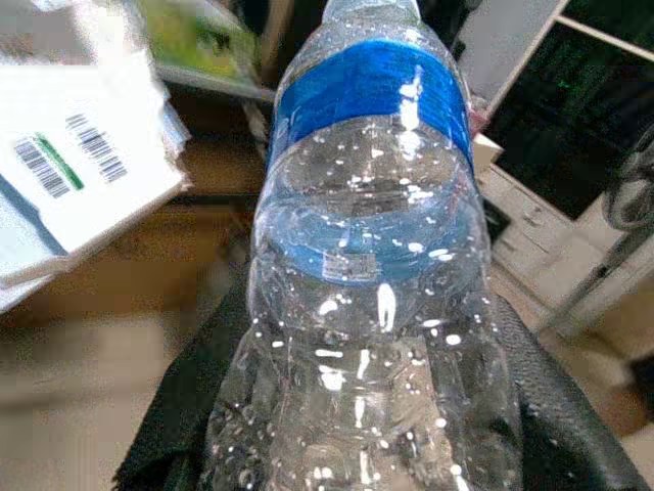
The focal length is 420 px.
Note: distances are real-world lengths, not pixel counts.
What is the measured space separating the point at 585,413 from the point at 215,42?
0.58 meters

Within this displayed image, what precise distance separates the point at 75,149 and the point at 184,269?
83.0 cm

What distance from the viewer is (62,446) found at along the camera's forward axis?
84.9 centimetres

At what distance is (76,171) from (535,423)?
15.2 cm

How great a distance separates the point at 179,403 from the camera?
0.06 meters

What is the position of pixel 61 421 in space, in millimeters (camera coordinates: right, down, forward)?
(-565, 386, 874)

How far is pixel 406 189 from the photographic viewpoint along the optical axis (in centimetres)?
7.7

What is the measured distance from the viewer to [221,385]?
0.213ft

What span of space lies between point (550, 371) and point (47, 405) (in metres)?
1.09

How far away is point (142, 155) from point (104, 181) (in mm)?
18

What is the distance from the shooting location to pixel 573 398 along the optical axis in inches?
2.48

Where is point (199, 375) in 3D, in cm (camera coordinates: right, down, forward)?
(-2.1, 2.2, 6.6)

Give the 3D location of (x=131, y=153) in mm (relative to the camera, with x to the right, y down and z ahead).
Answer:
(-75, -33, 157)

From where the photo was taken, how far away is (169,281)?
942 mm

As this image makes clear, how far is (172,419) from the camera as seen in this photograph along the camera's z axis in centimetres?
6.2

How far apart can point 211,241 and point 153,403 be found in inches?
34.35

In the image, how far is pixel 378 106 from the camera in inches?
3.27

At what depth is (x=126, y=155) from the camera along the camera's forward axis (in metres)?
0.15
